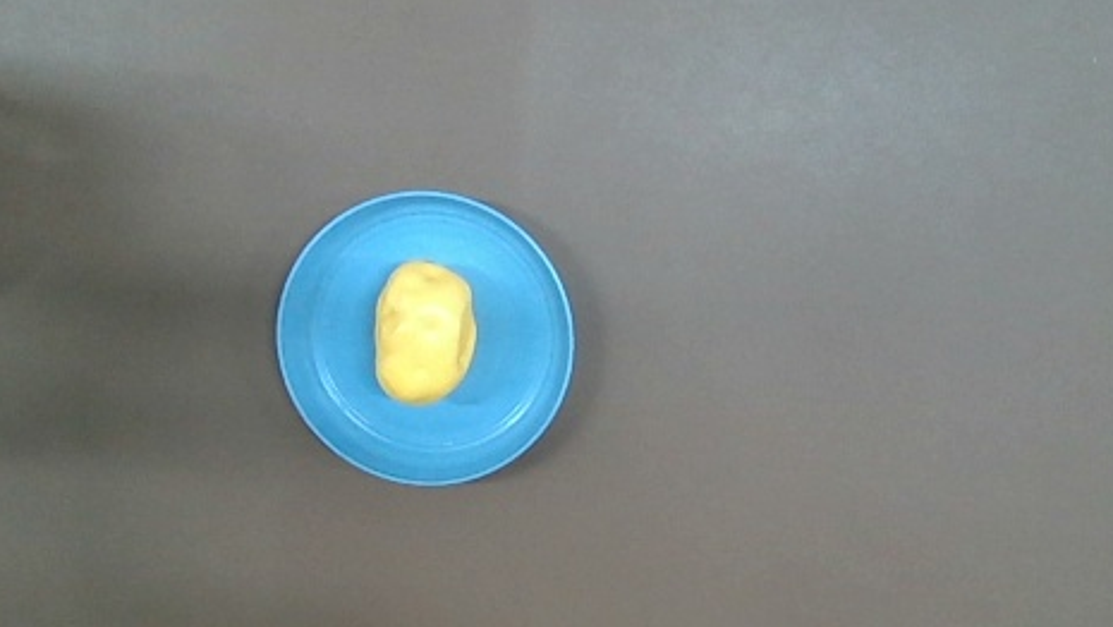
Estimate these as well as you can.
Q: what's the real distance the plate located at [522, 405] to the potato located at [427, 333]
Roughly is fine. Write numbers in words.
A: Nine centimetres.
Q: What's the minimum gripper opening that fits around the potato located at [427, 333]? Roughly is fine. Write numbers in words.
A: Seven centimetres.
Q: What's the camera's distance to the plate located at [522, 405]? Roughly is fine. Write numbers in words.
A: Sixty-four centimetres.
